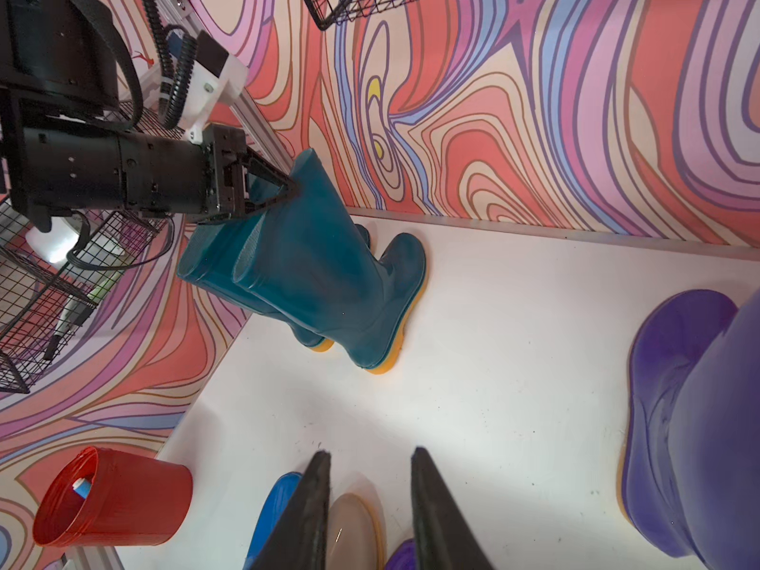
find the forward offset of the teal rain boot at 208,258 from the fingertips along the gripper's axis For the fingertips to be even with the teal rain boot at 208,258, the arm must advance 26.6 centimetres.
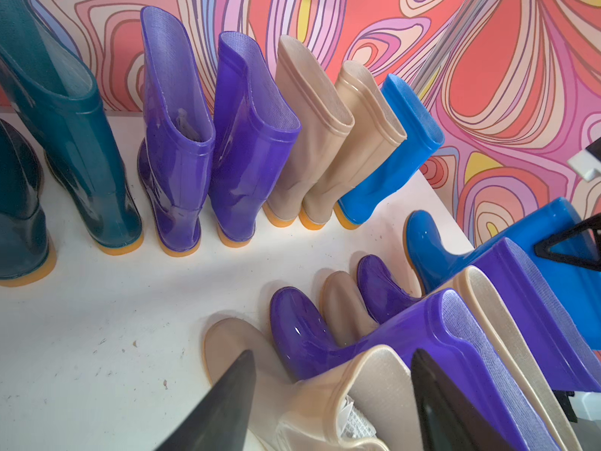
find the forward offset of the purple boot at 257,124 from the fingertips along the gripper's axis For the fingertips to be even with the purple boot at 257,124, the arm must advance 19.6 centimetres.
